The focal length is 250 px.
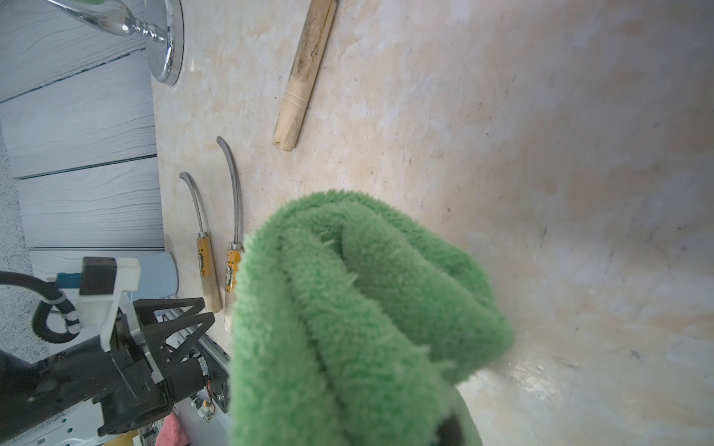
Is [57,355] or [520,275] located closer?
[520,275]

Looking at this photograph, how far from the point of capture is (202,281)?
429 mm

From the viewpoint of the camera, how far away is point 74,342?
0.27 meters

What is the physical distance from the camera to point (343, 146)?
230mm

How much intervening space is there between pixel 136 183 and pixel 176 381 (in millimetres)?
432

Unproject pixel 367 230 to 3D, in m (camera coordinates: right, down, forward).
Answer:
(0.004, -0.001, 0.068)

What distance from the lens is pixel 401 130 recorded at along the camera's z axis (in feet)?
0.63

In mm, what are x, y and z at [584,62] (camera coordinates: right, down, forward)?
(115, -81, 125)

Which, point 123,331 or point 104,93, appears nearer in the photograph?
point 123,331

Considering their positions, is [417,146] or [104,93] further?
[104,93]

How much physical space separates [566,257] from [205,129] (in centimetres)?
49.0

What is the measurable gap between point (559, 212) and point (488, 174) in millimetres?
42

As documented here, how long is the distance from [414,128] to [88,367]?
38.9 centimetres

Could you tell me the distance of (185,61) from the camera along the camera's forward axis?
434 millimetres

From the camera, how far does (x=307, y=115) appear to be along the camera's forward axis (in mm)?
256

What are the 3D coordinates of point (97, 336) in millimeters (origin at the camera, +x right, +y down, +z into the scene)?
(-276, 99, 270)

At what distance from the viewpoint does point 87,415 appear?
359 mm

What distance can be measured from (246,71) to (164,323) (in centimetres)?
30.7

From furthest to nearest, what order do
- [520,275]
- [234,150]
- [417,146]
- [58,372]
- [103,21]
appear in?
[103,21] → [234,150] → [58,372] → [417,146] → [520,275]

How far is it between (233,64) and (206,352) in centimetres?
46.1

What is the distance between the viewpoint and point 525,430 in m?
0.16

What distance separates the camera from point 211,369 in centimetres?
46.4

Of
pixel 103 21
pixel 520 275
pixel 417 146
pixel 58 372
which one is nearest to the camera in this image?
pixel 520 275
